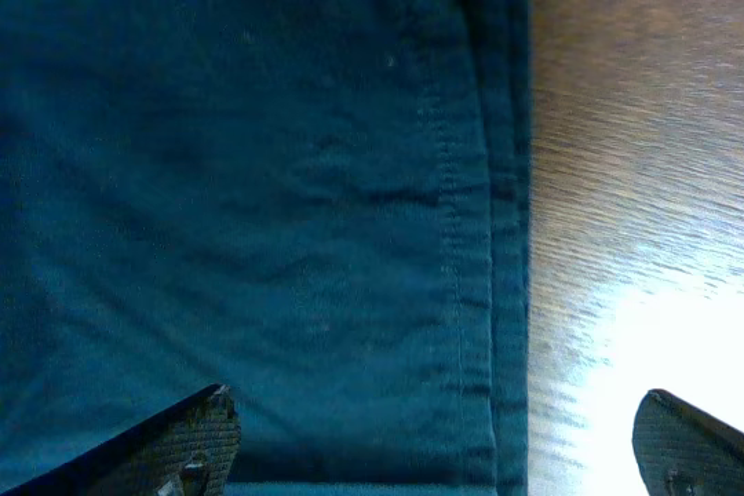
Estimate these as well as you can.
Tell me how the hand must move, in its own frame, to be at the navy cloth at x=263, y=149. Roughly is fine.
left 50 millimeters, up 43 millimeters and forward 58 millimeters
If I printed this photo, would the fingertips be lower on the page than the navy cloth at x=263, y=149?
yes
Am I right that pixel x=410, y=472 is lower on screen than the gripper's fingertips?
yes
